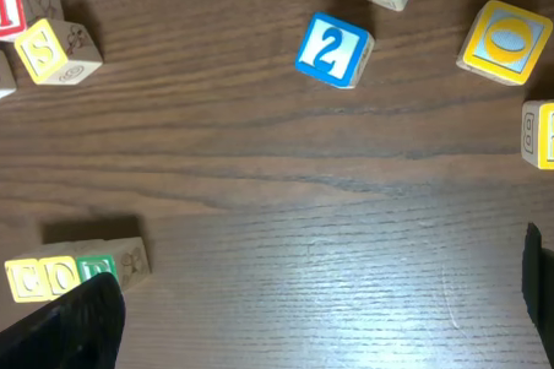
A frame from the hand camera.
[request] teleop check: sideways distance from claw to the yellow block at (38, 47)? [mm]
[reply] 164 millimetres left, more or less.
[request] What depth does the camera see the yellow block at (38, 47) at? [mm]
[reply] Roughly 236 millimetres.
